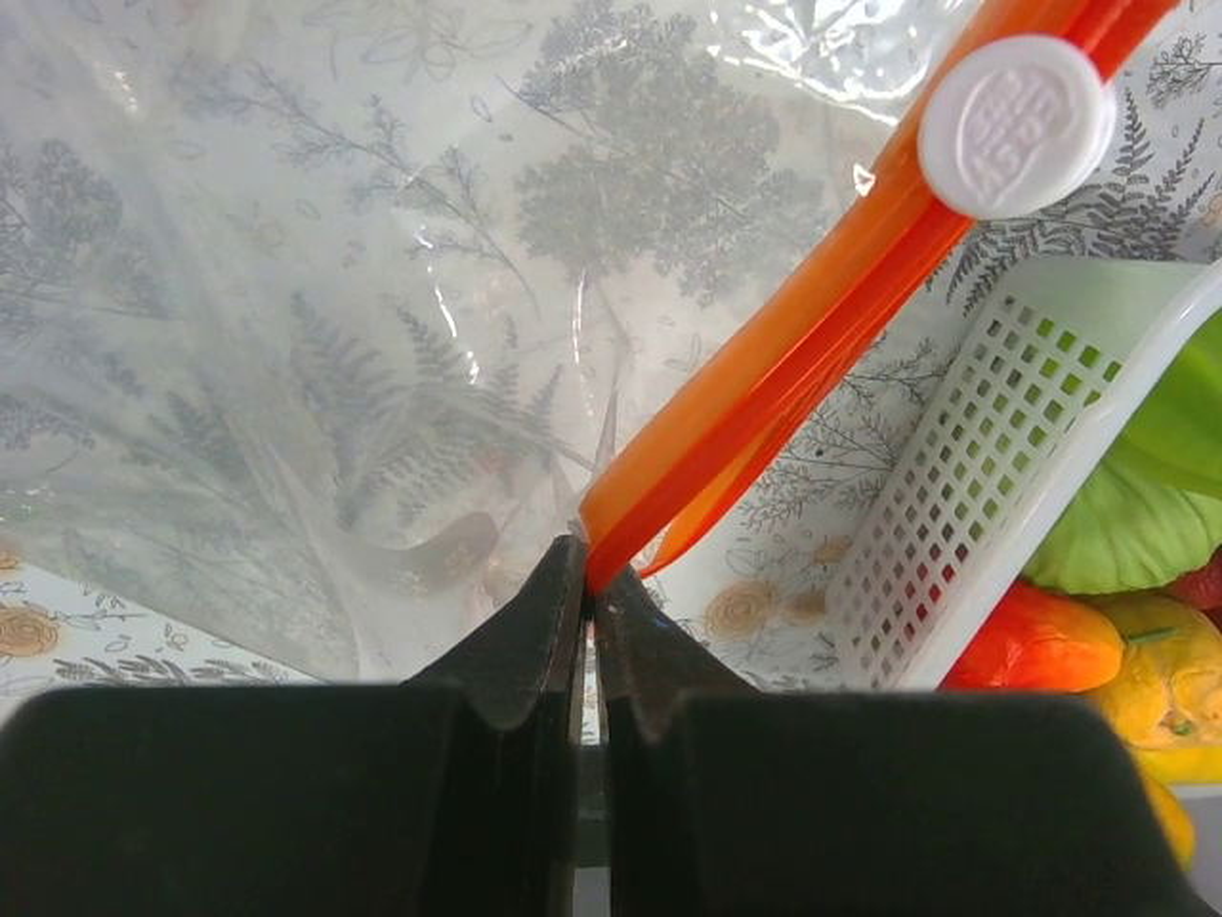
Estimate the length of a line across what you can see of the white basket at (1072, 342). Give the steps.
Actual size ≈ 19.8 cm
Edges: (840, 655), (1134, 262)
Size in the image = √((1134 - 840)² + (655 - 262)²) = 491 px
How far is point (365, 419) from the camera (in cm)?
27.7
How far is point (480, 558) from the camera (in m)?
0.33
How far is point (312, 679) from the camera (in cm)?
34.1
